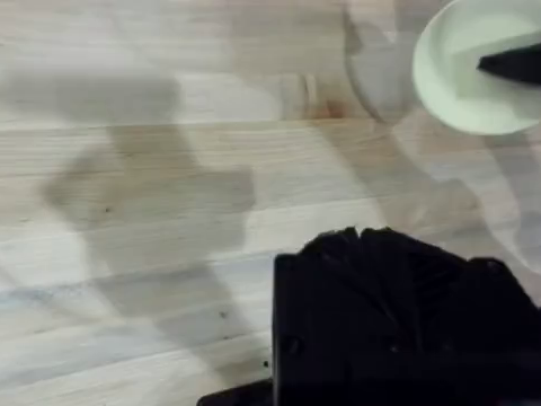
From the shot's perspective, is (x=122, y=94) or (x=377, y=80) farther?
(x=377, y=80)

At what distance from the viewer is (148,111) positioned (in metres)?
0.38

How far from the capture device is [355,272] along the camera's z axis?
0.16 meters

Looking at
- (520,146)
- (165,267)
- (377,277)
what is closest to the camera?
(377,277)

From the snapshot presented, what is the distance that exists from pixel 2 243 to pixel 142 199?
0.399 ft

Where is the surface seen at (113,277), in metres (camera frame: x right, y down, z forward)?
(-0.150, 0.072, 0.389)

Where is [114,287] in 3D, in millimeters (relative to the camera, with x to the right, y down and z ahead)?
(-150, 81, 391)

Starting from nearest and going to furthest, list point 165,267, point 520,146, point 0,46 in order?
point 0,46, point 165,267, point 520,146

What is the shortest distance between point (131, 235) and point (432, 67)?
303mm

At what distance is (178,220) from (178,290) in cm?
7.2

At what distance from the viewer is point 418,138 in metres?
0.49

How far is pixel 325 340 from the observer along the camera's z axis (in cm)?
12.8

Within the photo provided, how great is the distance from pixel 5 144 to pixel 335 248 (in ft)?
1.00

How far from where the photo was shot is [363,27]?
44.1 cm

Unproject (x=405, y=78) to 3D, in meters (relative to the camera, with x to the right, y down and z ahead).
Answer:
(0.154, -0.142, 0.472)

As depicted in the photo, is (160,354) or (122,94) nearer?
(122,94)

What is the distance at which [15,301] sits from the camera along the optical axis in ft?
1.19

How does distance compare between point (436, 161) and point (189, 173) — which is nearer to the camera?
point (189, 173)

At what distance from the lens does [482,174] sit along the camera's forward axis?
539 millimetres

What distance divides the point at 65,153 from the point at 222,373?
27.7 centimetres

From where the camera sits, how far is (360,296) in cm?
14.6

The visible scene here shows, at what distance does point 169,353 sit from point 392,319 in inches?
13.39

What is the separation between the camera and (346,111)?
1.479 ft
